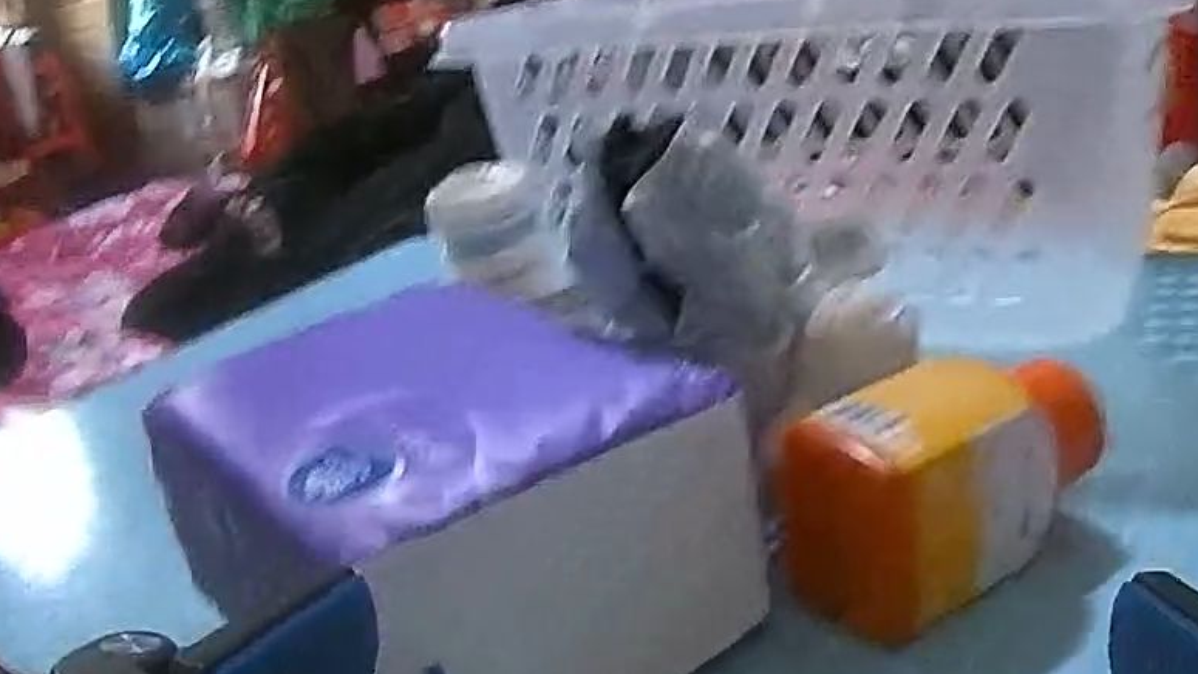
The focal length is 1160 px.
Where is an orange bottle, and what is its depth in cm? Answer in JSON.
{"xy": [931, 493], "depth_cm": 23.6}
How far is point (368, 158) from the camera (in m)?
1.655
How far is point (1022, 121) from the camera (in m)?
0.357
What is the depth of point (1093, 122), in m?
0.353
